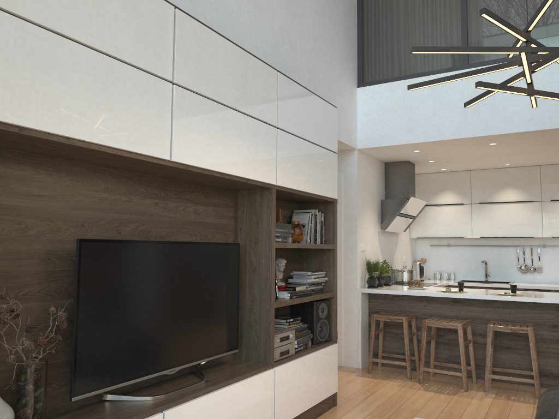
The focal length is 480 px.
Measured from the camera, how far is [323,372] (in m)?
3.73

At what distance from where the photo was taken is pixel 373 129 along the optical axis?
5.34 meters

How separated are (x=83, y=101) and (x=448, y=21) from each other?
4.32 m

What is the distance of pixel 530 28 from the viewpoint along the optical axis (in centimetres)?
222

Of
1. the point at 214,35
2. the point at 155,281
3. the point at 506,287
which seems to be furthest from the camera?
the point at 506,287

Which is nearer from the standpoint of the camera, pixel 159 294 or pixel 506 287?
pixel 159 294

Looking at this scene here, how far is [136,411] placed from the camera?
86.7 inches

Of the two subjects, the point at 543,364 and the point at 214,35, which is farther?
the point at 543,364

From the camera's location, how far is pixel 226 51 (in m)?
2.78

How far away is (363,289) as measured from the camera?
526 centimetres

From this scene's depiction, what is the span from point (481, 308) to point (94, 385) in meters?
3.92

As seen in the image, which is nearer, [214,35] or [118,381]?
[118,381]

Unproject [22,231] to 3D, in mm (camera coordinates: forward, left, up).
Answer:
(2042, 1085, -93)

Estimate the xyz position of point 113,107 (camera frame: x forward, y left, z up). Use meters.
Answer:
(2.06, 0.71, 0.43)

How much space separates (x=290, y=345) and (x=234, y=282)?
66cm

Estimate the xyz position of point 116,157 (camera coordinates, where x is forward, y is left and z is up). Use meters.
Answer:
(2.16, 0.73, 0.23)

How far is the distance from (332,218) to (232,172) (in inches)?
58.6

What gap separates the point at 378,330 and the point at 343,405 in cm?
132

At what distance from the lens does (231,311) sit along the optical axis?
3.06 meters

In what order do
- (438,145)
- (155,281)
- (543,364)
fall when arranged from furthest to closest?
(438,145) → (543,364) → (155,281)

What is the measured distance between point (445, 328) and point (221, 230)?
117 inches

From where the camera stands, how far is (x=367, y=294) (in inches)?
214

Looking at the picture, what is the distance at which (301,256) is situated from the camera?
165 inches
